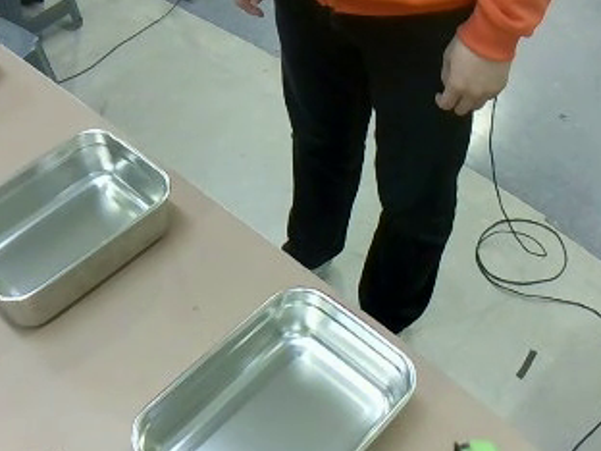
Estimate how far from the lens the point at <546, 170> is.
roughly 2.01 meters

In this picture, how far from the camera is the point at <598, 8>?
roughly 2.69 meters

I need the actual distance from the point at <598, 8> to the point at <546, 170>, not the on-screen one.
roughly 1.15 meters

